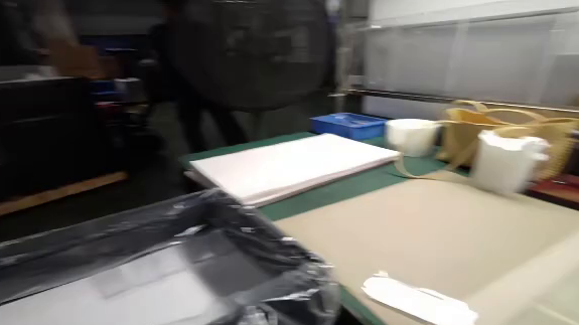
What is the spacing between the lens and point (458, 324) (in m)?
0.351

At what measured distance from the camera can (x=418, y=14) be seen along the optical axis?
927mm

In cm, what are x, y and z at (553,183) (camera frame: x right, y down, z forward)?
(56.5, 6.1, 68.4)

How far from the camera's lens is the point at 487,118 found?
32.05 inches

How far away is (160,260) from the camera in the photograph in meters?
0.604

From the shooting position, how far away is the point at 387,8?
1.008m

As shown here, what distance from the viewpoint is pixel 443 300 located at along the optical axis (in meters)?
0.375

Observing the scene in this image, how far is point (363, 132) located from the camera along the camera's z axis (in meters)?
1.094

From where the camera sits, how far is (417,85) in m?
0.978

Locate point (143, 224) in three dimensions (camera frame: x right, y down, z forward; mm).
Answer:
(-266, 151, 575)

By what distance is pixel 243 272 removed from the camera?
57.2 cm

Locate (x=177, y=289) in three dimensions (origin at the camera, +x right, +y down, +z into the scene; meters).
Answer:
(-0.190, 0.286, 0.533)
